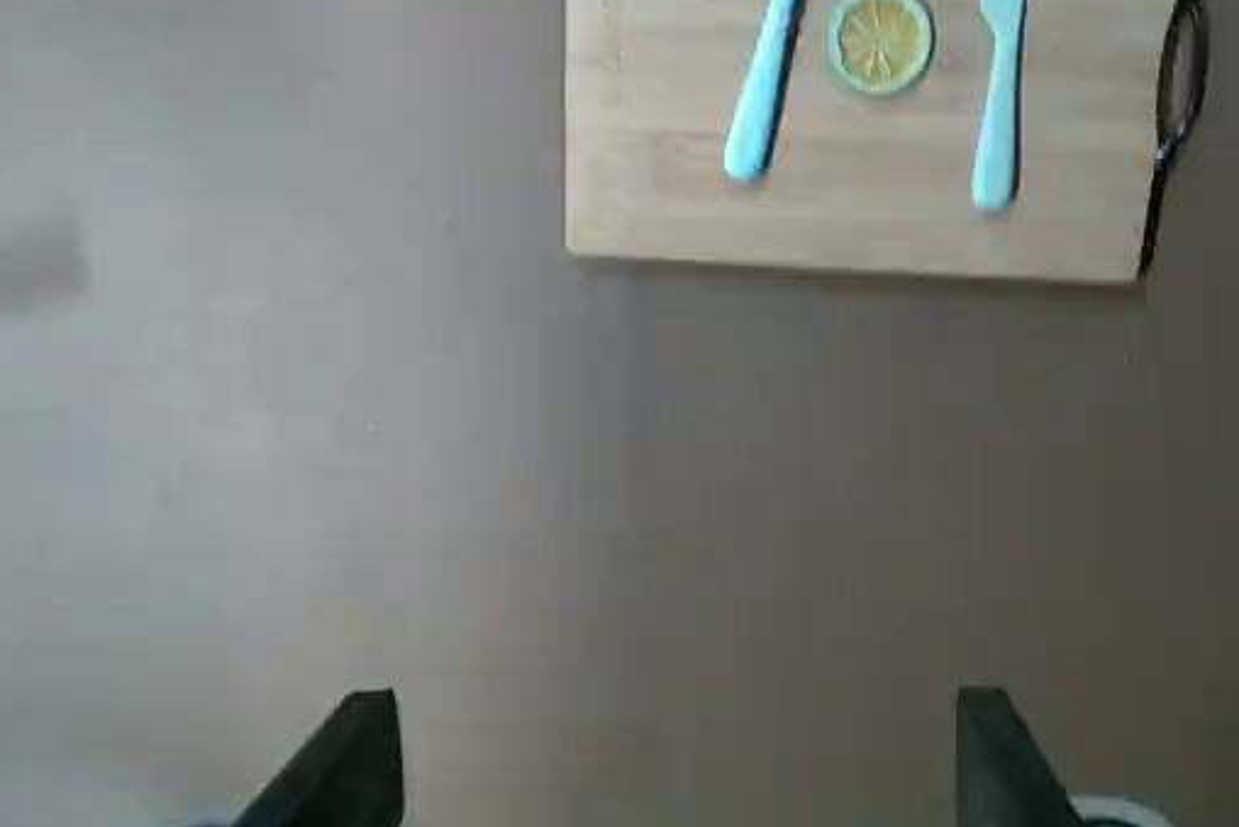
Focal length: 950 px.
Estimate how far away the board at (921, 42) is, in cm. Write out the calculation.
Physical span ≈ 32.5 cm
Endpoints: (566, 26), (1159, 54)
Apparent span = √((1159 − 566)² + (54 − 26)²) = 594 px
Distance = focal length × physical span ÷ apparent span = 950 × 32.5 ÷ 594 = 52.0 cm
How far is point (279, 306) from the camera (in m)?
0.582
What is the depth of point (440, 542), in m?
0.618
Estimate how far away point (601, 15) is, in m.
0.520
